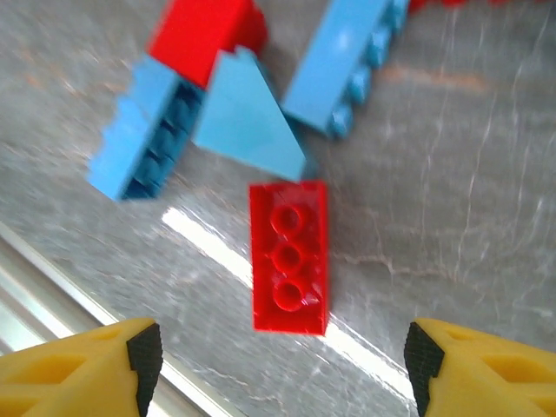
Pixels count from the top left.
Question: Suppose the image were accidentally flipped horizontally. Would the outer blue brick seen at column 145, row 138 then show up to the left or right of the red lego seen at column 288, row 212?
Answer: Right

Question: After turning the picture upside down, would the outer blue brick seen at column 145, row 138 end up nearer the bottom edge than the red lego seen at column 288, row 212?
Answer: Yes

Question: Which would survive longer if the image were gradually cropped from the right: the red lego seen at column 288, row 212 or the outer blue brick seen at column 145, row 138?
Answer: The outer blue brick

